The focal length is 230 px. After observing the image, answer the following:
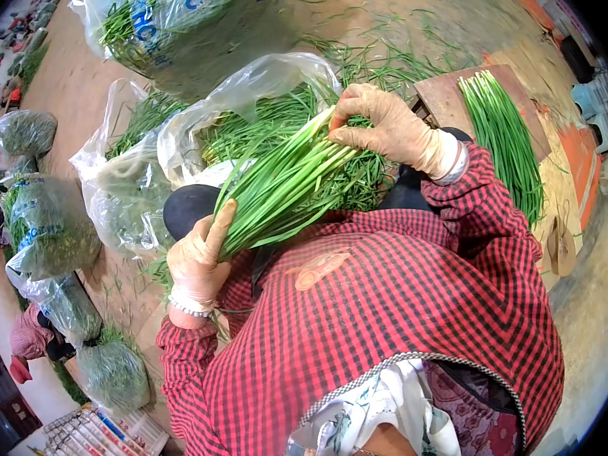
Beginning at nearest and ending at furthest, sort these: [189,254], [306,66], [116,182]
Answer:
1. [189,254]
2. [116,182]
3. [306,66]

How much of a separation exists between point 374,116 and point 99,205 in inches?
27.21

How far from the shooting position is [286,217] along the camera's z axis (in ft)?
1.038

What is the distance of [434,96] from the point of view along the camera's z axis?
0.426 metres

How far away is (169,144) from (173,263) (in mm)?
461

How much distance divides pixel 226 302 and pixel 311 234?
0.684 ft

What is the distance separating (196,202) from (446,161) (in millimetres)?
410

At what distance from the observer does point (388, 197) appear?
0.464 m

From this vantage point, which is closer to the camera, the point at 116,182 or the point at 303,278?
the point at 303,278

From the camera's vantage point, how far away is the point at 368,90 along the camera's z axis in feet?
0.752

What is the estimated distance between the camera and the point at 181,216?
1.283 ft

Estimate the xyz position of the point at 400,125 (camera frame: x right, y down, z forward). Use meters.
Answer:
(0.102, -0.106, 0.210)

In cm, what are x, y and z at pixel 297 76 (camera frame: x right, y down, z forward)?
(-1.3, -51.2, 66.7)

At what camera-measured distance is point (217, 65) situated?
593 mm

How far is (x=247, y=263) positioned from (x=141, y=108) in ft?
3.087

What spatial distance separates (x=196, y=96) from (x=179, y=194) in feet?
1.653

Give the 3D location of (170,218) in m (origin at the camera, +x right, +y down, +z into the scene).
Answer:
(-0.254, -0.019, 0.392)

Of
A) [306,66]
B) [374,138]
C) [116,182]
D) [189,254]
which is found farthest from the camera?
[306,66]

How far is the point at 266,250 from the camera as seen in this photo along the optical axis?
1.327 ft

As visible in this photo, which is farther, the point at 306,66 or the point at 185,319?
the point at 306,66

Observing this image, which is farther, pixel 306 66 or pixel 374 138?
pixel 306 66

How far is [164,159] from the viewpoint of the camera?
0.570 m

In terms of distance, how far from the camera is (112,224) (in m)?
0.496
